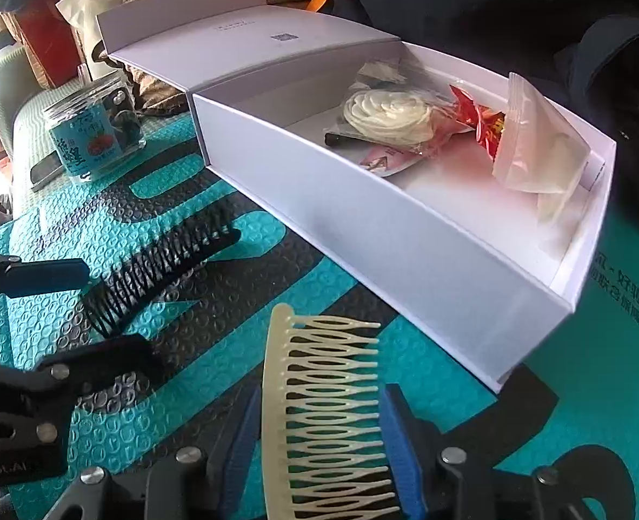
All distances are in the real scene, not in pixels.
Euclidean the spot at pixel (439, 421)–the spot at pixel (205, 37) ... 35 cm
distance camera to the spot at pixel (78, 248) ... 18 cm
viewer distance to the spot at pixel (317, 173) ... 14 cm
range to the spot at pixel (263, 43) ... 23 cm
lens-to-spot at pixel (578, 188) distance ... 21 cm
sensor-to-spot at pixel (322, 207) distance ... 15 cm
